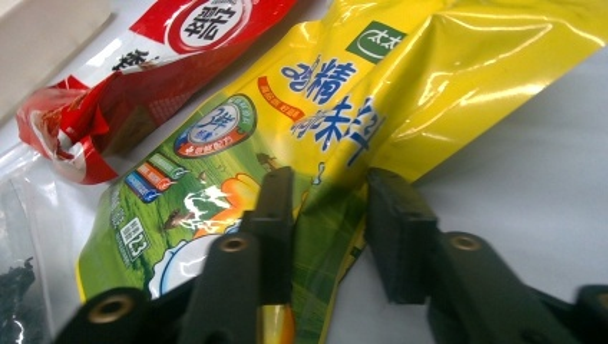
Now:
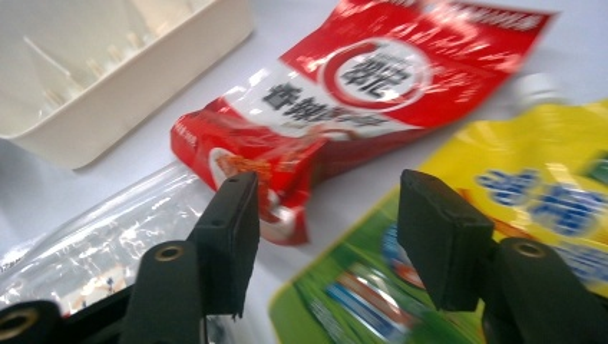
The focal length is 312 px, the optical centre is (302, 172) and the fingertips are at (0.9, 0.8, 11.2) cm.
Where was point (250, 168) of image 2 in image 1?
[51, 116]
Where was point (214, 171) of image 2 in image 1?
[37, 135]
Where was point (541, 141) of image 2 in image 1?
[333, 27]
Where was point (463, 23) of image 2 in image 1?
out of view
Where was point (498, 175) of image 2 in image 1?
[301, 67]
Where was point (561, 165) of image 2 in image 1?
[339, 43]
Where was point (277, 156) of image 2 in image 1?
[73, 101]
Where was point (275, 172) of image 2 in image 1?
[65, 113]
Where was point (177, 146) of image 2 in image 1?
[21, 130]
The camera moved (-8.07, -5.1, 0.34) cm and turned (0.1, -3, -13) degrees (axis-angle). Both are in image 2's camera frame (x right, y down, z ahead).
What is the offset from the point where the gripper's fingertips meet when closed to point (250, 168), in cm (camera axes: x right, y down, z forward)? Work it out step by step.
Same point in image 1: (51, 116)
Lens distortion: small
Without the rotation = (51, 116) rotated by (-0.1, 3, 13) degrees = (95, 68)
Disparity in x = 95 - 250 = -155 px
Pixels from centre = 95 - 302 = -207 px
Depth = (focal length * move right - pixels from centre * move ahead) / disparity = (312 * (-8.07) - (-207) * 0.34) / (-155) = (-2517.84 - (-70.38)) / (-155) = -2447.46 / (-155) = 15.8 cm
Right of the camera = (x - centre x) * depth / focal length = (250 - 302) * 15.8 / 312 = -2.6 cm
Down from the camera = (y - centre y) * depth / focal length = (168 - 172) * 15.8 / 312 = -0.2 cm
Offset = (right, down, depth) - fingertips = (-2.6, -0.2, 15.8) - (0.9, 0.8, 11.2) = (-3.5, -1.0, 4.6) cm
Is that point where the fingertips would close? no
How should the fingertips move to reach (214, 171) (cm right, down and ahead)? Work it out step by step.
Same point in image 1: (37, 135)
Lens distortion: small
Without the rotation = (37, 135) rotated by (-0.1, 3, 13) degrees = (78, 83)
Disparity in x = 78 - 214 = -136 px
Pixels from centre = 78 - 302 = -224 px
Depth = (focal length * move right - pixels from centre * move ahead) / disparity = (312 * (-8.07) - (-224) * 0.34) / (-136) = (-2517.84 - (-76.16)) / (-136) = -2441.68 / (-136) = 18.0 cm
Right of the camera = (x - centre x) * depth / focal length = (214 - 302) * 18.0 / 312 = -5.1 cm
Down from the camera = (y - centre y) * depth / focal length = (171 - 172) * 18.0 / 312 = -0.1 cm
Offset = (right, down, depth) - fingertips = (-5.1, -0.1, 18.0) - (0.9, 0.8, 11.2) = (-6.0, -0.9, 6.8) cm
Is that point where the fingertips would close? no
